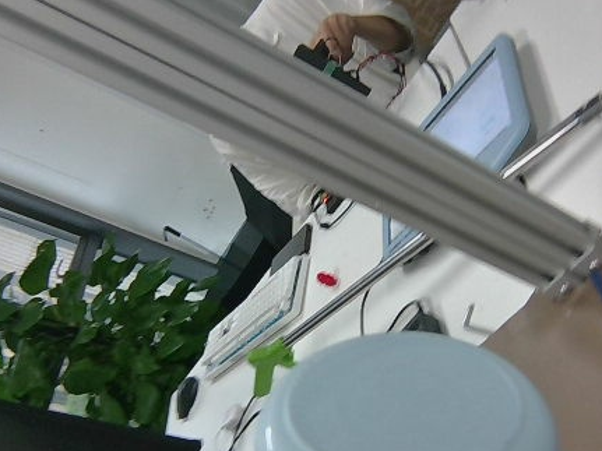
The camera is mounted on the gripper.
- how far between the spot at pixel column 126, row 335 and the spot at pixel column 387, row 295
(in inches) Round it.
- It's about 85 inches.
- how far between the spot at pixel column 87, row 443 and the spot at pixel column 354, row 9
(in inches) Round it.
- It's about 40 inches.
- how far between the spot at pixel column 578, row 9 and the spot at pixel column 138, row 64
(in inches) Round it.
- It's about 24 inches.
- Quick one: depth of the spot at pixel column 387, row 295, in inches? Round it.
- Approximately 37 inches.
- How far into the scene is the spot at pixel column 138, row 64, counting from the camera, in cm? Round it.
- Maybe 39 centimeters.
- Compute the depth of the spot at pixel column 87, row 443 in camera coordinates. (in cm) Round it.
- About 95 centimeters.
